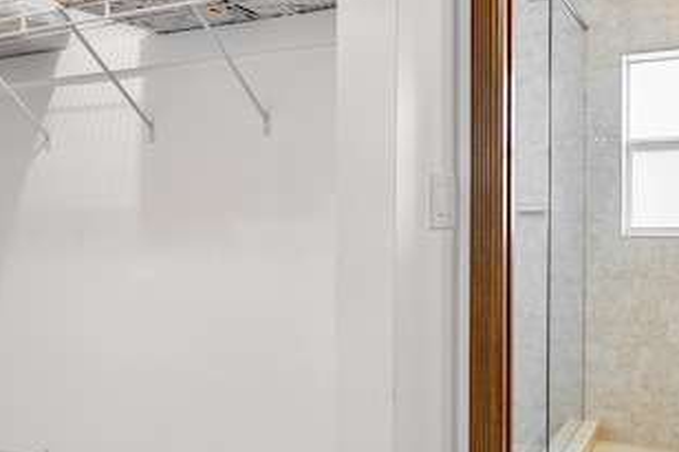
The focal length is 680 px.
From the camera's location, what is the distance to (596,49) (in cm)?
154

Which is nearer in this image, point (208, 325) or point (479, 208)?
point (479, 208)

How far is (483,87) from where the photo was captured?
5.00ft

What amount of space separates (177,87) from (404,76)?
3.56ft

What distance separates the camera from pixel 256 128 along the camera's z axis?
6.69 ft

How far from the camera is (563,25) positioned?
5.21 feet

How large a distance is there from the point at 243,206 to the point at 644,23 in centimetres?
121

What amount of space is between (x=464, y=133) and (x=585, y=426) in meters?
0.76

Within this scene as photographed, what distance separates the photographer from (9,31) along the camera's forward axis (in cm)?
228

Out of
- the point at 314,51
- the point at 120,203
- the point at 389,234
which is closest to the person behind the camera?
the point at 389,234

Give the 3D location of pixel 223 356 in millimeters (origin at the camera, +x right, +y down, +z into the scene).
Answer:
(-333, 385, 2107)

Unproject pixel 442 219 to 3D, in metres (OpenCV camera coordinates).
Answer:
(0.23, -0.02, 1.47)

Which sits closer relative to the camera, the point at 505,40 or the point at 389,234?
the point at 389,234

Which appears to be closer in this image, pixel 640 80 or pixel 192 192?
pixel 640 80

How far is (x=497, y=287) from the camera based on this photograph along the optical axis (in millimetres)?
1524

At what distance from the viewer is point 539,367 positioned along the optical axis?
1655mm

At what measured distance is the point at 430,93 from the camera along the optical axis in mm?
1429

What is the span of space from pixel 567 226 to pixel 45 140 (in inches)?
71.2

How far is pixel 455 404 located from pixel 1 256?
180 cm

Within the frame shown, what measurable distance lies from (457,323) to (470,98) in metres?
0.52

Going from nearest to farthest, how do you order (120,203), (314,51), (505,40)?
(505,40), (314,51), (120,203)

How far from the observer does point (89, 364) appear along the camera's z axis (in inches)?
93.6

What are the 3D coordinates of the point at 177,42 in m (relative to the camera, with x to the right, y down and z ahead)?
(-0.49, -0.57, 2.17)
